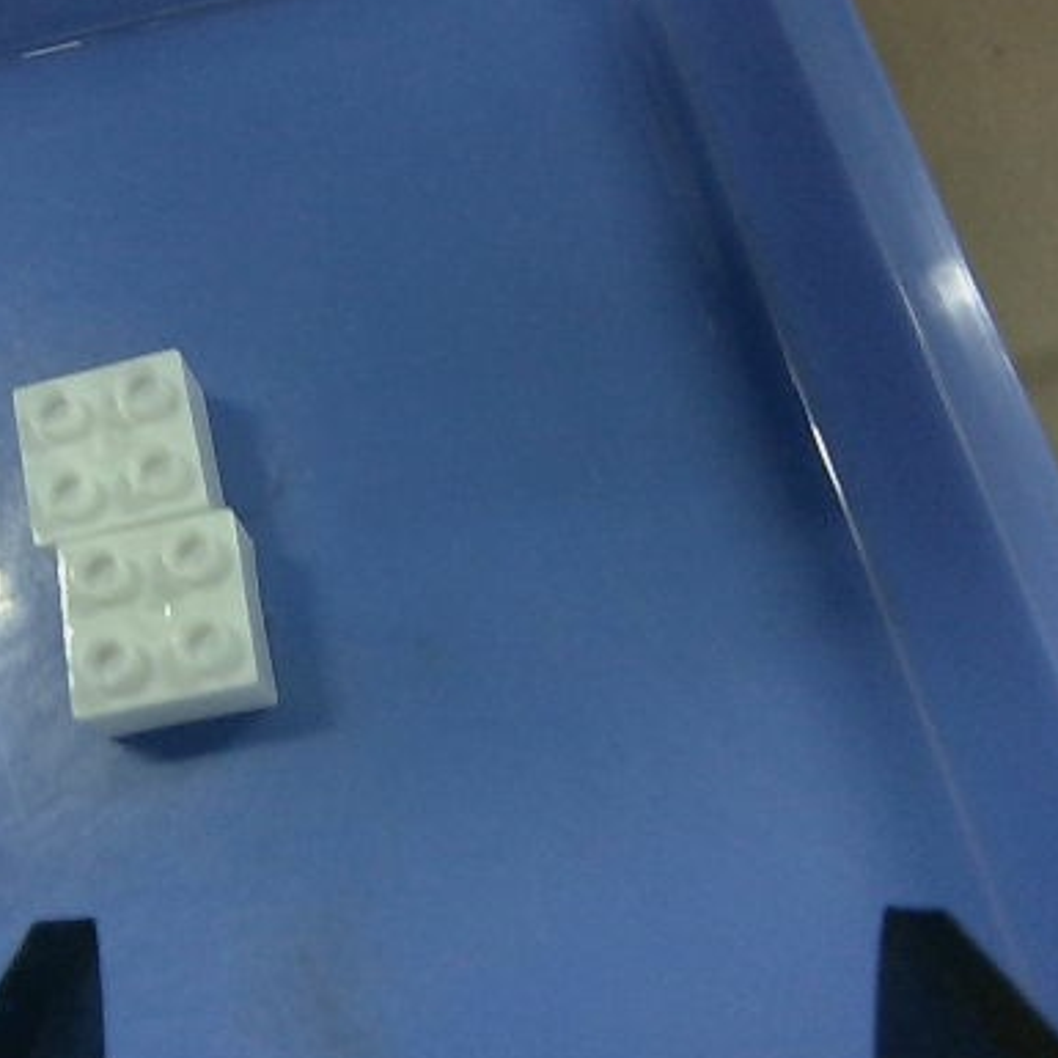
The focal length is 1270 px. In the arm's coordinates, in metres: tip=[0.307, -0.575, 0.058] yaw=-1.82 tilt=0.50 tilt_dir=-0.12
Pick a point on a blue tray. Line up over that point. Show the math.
Blue tray: pixel (702, 641)
Where the gripper would land: (488, 966)
Error right in the image ≈ 0.041 m
Error up in the image ≈ 0.054 m
Image right, in the arm's axes = (cos(yaw), sin(yaw)) = (cos(-1.82), sin(-1.82)) = (-0.247, -0.969)
Image up, in the arm's axes = (-sin(yaw), cos(yaw)) = (0.969, -0.247)
Move = error right × image right + error up × image up = 0.041 × (-0.247, -0.969) + 0.054 × (0.969, -0.247) = (0.042, -0.053) m
Goal = tip + move = (0.307, -0.575) + (0.042, -0.053) = (0.349, -0.628) m
Distance to move = √(0.042² + (-0.053)²) = 0.068 m
Lined up to begin with (within 0.02 m)? 0.068 ≥ 0.02, so no
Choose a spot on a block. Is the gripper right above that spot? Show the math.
Block: pixel (166, 633)
Where the gripper would land: (488, 966)
Error right in the image ≈ -0.052 m
Error up in the image ≈ 0.054 m
Image right, in the arm's axes = (cos(yaw), sin(yaw)) = (cos(-1.82), sin(-1.82)) = (-0.247, -0.969)
Image up, in the arm's axes = (-sin(yaw), cos(yaw)) = (0.969, -0.247)
Move = error right × image right + error up × image up = -0.052 × (-0.247, -0.969) + 0.054 × (0.969, -0.247) = (0.065, 0.037) m
Goal = tip + move = (0.307, -0.575) + (0.065, 0.037) = (0.372, -0.538) m
Distance to move = √(0.065² + 0.037²) = 0.075 m
Lined up (within 0.02 m)? 0.075 ≥ 0.02, so no
